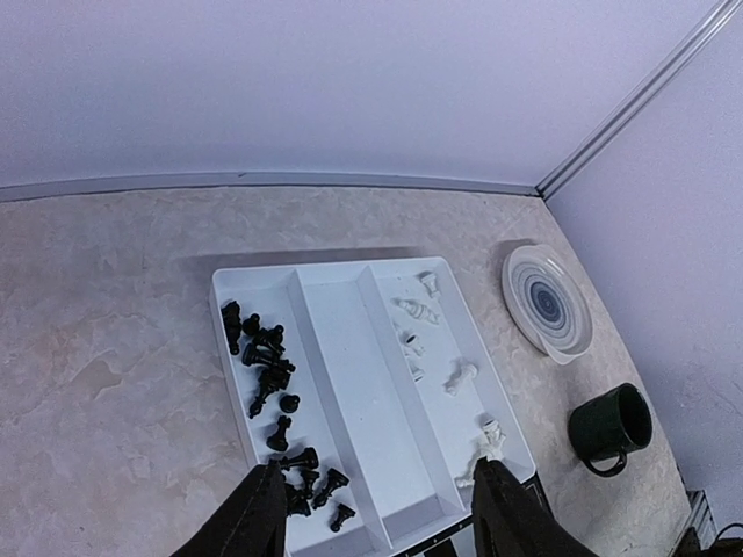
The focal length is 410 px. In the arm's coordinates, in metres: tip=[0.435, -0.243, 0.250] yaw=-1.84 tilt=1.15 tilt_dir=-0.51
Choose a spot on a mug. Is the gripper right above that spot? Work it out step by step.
Mug: at (610, 426)
Going straight down, the gripper lands at: (235, 514)
Error right in the image ≈ 0.401 m
Error up in the image ≈ 0.084 m
Image right, in the arm's axes = (cos(yaw), sin(yaw)) = (cos(-1.84), sin(-1.84)) = (-0.266, -0.964)
Image up, in the arm's axes = (-sin(yaw), cos(yaw)) = (0.964, -0.266)
Move = error right × image right + error up × image up = 0.401 × (-0.266, -0.964) + 0.084 × (0.964, -0.266) = (-0.026, -0.409) m
Target = tip + move = (0.435, -0.243) + (-0.026, -0.409) = (0.409, -0.652) m
Length of the move = √((-0.026)² + (-0.409)²) = 0.410 m
Lined up (within 0.02 m)? 0.410 ≥ 0.02, so no
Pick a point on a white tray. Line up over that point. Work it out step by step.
White tray: at (392, 432)
Going straight down, the gripper lands at: (235, 514)
Error right in the image ≈ 0.138 m
Error up in the image ≈ 0.087 m
Image right, in the arm's axes = (cos(yaw), sin(yaw)) = (cos(-1.84), sin(-1.84)) = (-0.266, -0.964)
Image up, in the arm's axes = (-sin(yaw), cos(yaw)) = (0.964, -0.266)
Move = error right × image right + error up × image up = 0.138 × (-0.266, -0.964) + 0.087 × (0.964, -0.266) = (0.047, -0.156) m
Target = tip + move = (0.435, -0.243) + (0.047, -0.156) = (0.482, -0.399) m
Length of the move = √(0.047² + (-0.156)²) = 0.163 m
Already lined up (within 0.02 m)? 0.163 ≥ 0.02, so no
